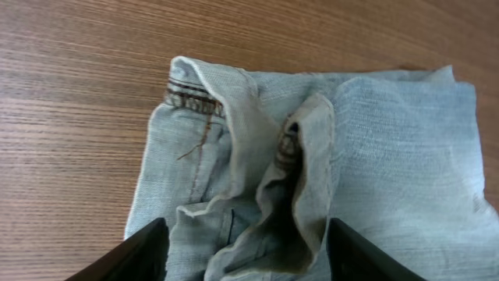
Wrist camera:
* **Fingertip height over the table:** 78 mm
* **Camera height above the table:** 168 mm
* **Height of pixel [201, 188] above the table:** 26 mm
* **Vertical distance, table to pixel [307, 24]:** 0 mm
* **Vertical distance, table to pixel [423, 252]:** 43 mm
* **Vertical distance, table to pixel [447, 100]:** 47 mm
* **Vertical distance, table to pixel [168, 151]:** 23 mm
